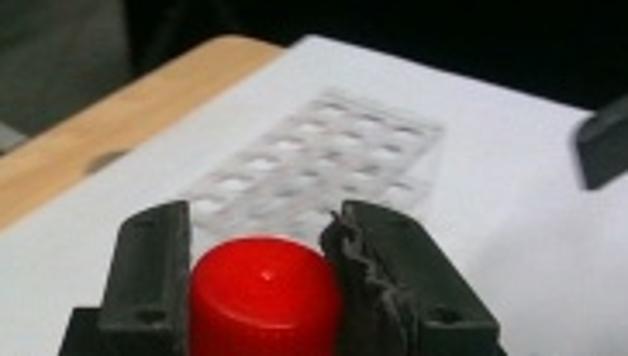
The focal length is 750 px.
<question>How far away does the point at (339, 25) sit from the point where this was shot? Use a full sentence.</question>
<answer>The range from the camera to the point at (339, 25) is 140.4 centimetres.</answer>
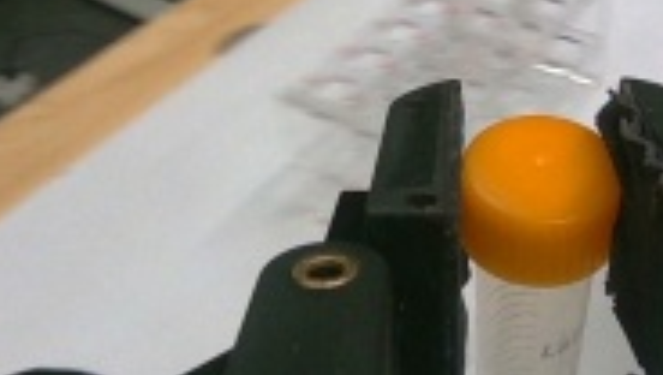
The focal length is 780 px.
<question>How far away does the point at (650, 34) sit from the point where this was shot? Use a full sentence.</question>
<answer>The range from the camera to the point at (650, 34) is 43.2 centimetres.</answer>
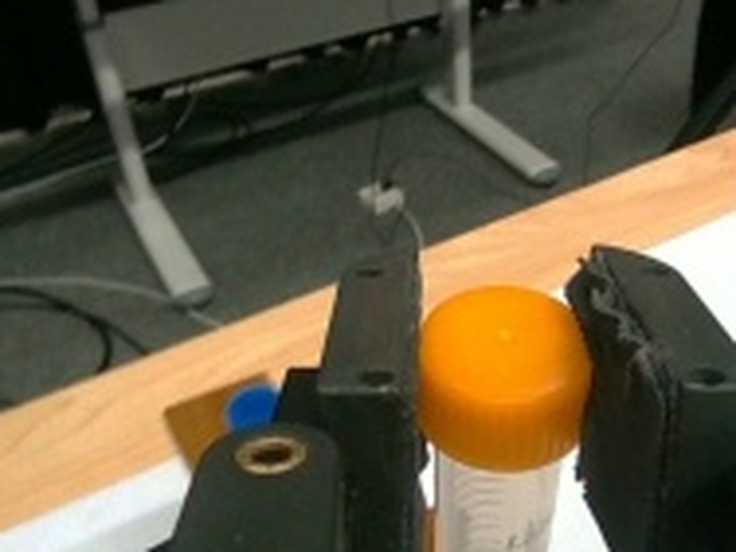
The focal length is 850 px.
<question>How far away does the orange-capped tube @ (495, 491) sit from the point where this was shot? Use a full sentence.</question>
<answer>The range from the camera to the orange-capped tube @ (495, 491) is 9.2 centimetres.</answer>
